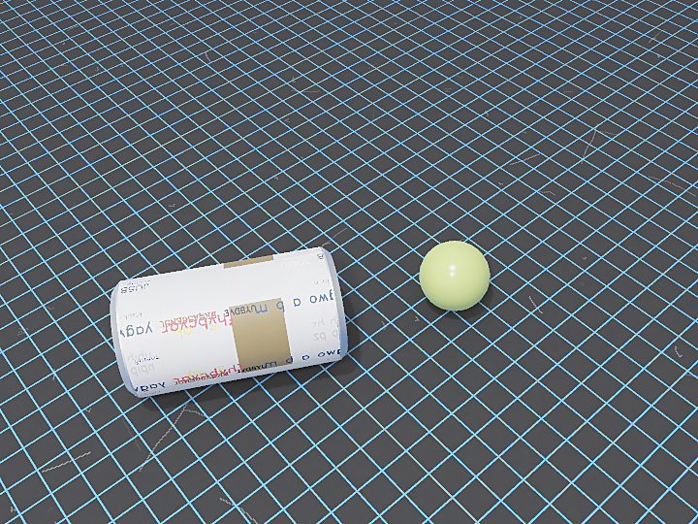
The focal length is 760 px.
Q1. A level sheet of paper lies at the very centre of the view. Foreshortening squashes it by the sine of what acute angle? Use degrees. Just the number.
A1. 48

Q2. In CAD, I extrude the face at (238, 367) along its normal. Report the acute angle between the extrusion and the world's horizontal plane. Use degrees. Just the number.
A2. 1

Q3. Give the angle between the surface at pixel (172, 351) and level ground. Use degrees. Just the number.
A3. 57

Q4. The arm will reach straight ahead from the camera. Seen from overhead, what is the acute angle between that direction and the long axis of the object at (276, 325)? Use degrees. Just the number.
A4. 80

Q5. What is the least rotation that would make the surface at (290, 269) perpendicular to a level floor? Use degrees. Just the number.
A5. 87

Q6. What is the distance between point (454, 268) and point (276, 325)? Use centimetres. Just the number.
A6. 11.2

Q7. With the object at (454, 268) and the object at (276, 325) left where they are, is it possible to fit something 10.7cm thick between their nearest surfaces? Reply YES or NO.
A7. NO.

